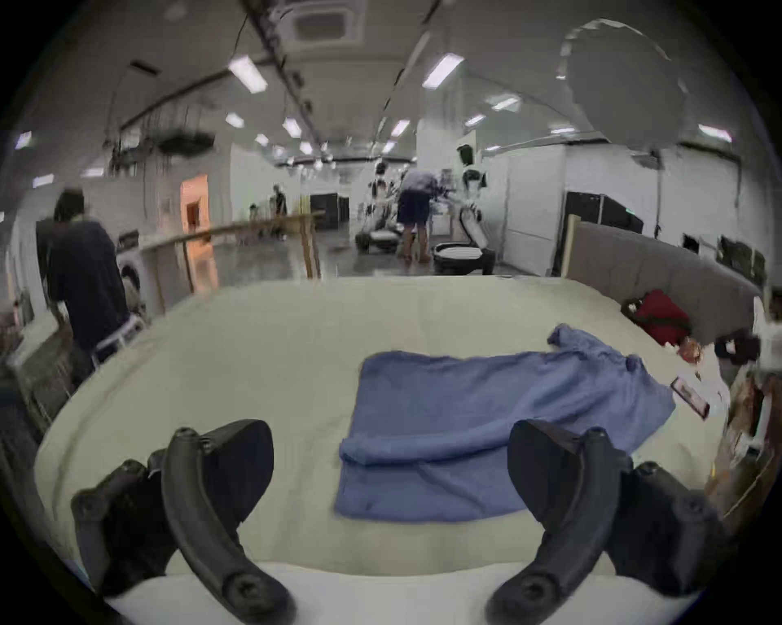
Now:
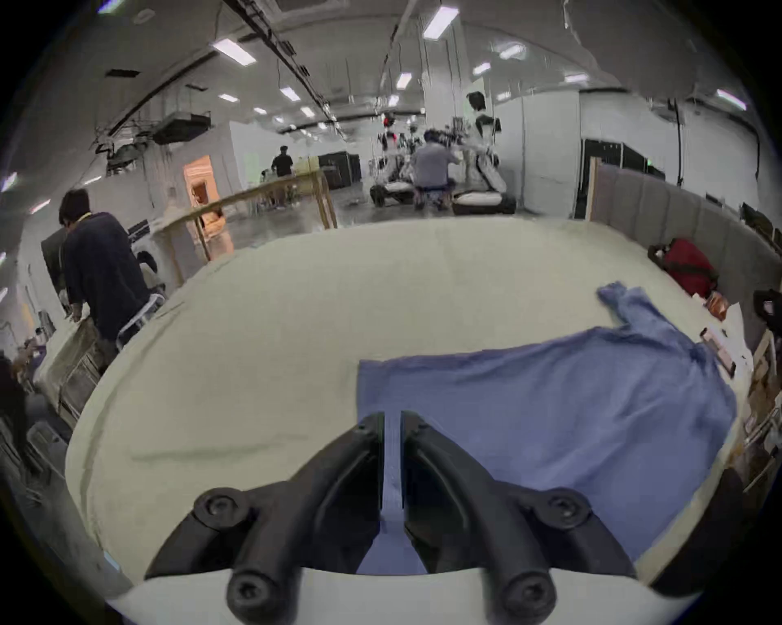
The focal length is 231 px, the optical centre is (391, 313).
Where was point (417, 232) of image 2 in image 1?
[390, 293]
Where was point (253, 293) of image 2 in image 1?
[232, 339]
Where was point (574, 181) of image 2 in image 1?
[553, 235]
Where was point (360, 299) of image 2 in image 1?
[327, 361]
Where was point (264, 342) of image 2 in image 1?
[238, 392]
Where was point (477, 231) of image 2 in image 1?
[446, 294]
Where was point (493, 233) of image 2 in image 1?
[461, 296]
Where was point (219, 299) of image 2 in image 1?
[199, 339]
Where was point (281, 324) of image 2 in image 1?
[254, 377]
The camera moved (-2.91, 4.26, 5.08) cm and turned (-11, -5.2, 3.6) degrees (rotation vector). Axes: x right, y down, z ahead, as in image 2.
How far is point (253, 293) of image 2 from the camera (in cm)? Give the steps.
In image 1: (232, 339)
Lens distortion: too large to triangulate
Depth ≈ 51.3 cm
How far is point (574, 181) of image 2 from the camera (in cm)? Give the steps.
In image 1: (553, 235)
Lens distortion: too large to triangulate
Depth ≈ 179.4 cm
